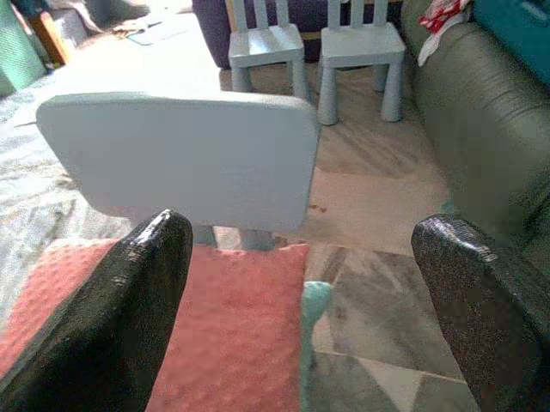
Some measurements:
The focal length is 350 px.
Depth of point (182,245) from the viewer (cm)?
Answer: About 9.6 cm.
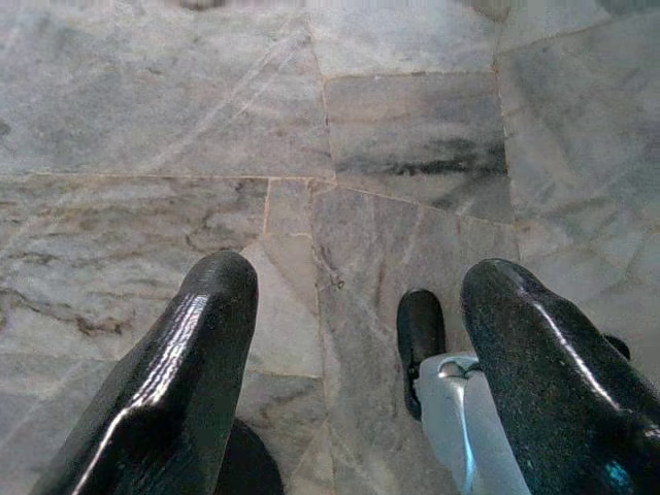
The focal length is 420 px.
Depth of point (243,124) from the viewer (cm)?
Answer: About 70.4 cm.
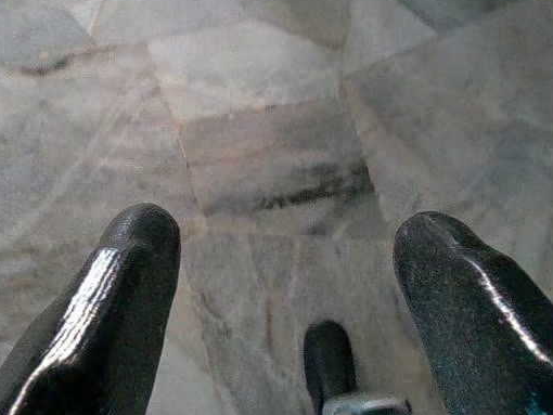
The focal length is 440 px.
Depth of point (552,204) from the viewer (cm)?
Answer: About 71.1 cm.
